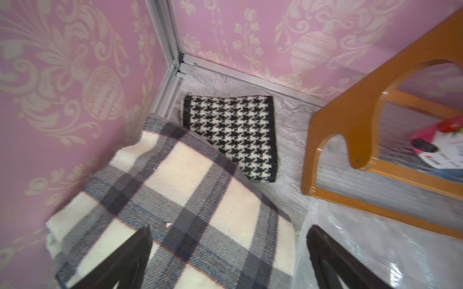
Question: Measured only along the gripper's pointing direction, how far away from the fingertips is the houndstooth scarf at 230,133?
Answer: 0.256 m

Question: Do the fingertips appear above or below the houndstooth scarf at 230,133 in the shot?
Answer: Below

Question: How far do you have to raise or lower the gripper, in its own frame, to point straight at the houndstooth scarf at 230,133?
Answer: Down 0.053 m

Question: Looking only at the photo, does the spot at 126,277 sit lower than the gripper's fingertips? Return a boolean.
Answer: True

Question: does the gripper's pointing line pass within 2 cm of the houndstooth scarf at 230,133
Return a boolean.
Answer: False

